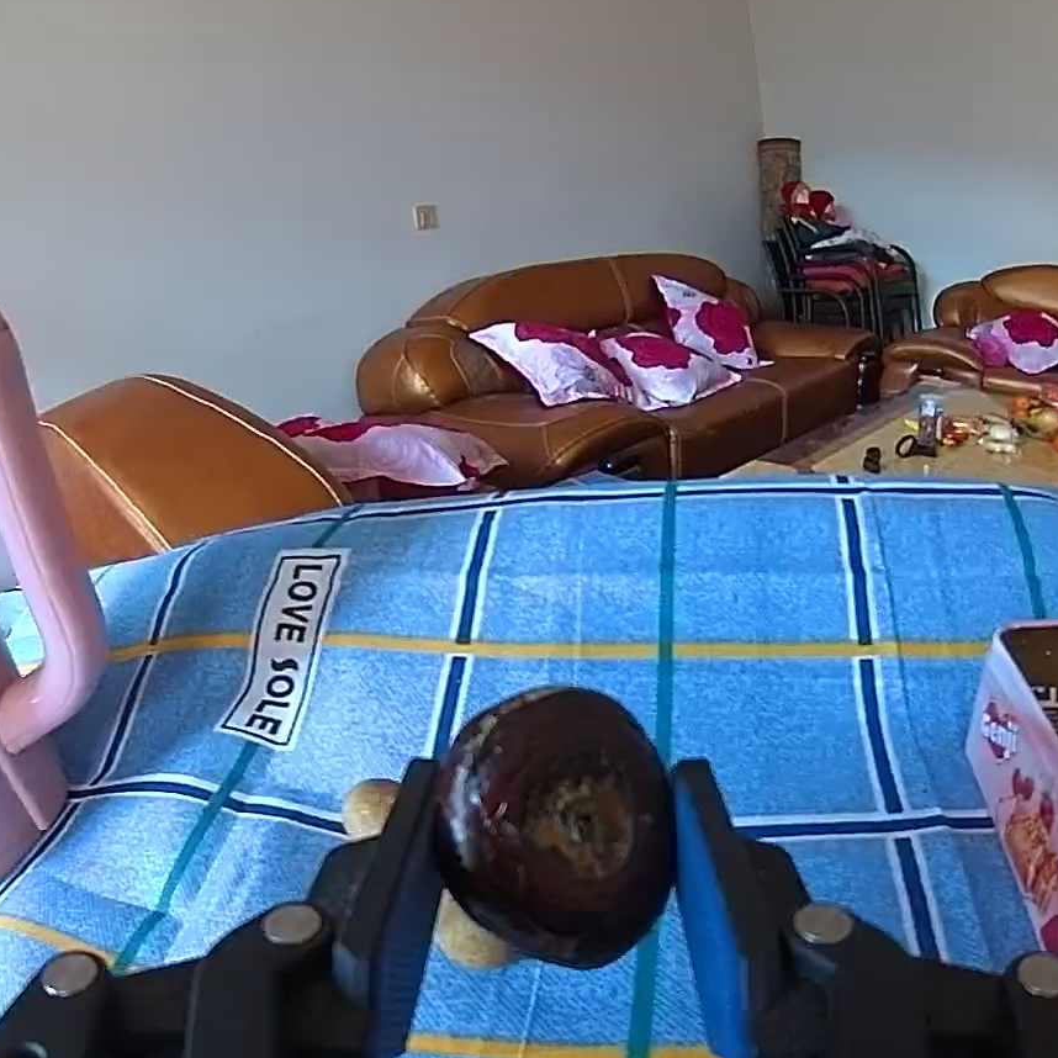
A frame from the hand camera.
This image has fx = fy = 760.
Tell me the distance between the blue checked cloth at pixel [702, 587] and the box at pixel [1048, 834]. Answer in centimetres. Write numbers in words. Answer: sixteen centimetres
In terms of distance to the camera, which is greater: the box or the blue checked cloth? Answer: the blue checked cloth
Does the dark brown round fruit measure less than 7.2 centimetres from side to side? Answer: yes
